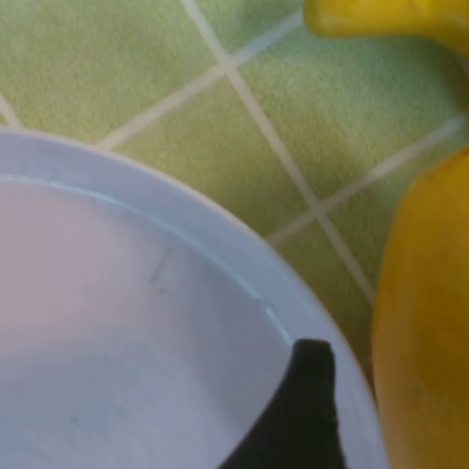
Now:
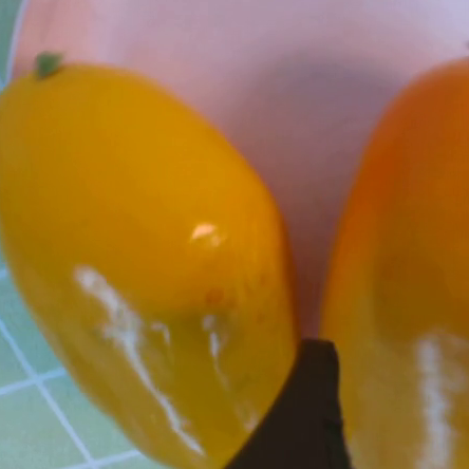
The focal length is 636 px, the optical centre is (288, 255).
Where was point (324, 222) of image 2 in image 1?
out of view
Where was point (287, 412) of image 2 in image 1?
on the gripper
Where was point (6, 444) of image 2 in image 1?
out of view
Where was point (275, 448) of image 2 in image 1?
on the gripper
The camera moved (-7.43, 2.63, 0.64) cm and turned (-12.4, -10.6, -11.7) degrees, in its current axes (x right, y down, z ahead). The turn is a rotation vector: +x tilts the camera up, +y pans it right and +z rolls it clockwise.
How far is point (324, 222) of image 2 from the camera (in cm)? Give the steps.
Match in image 1: out of view, so can't triangulate
Estimated depth ≈ 18.0 cm
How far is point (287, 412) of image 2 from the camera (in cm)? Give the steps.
Match in image 1: it moves with the camera, so can't triangulate
Estimated depth ≈ 8.4 cm
